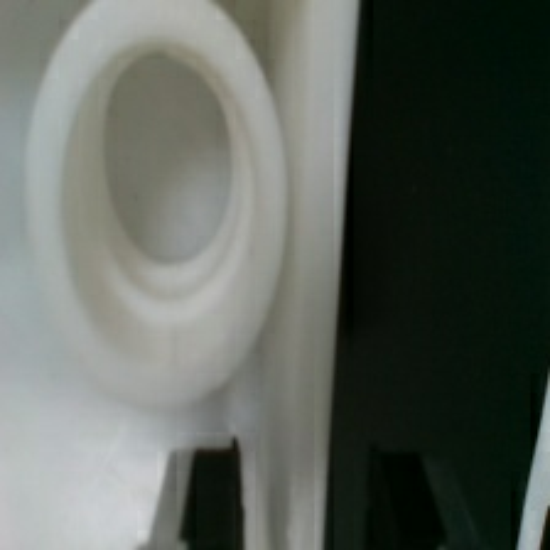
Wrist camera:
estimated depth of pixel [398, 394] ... 10.3 centimetres
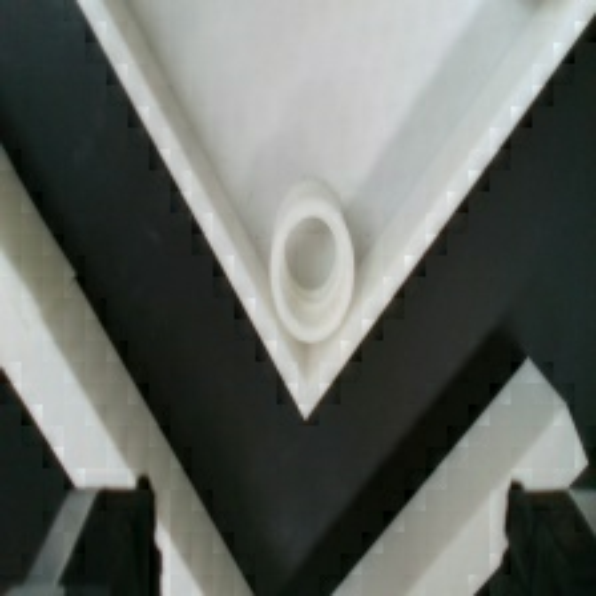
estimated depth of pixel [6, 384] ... 19.5 centimetres
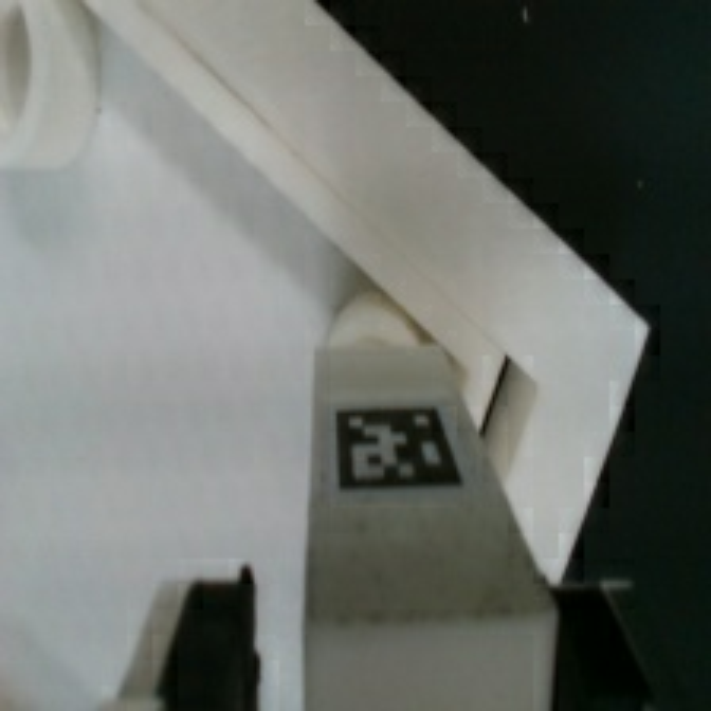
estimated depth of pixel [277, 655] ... 17.1 centimetres
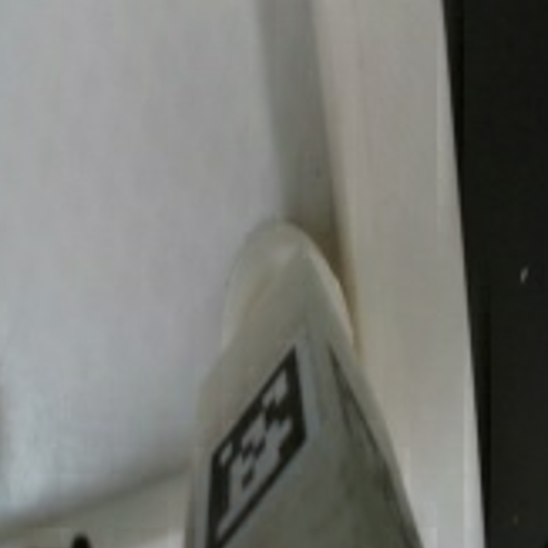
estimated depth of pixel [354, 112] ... 12.7 centimetres
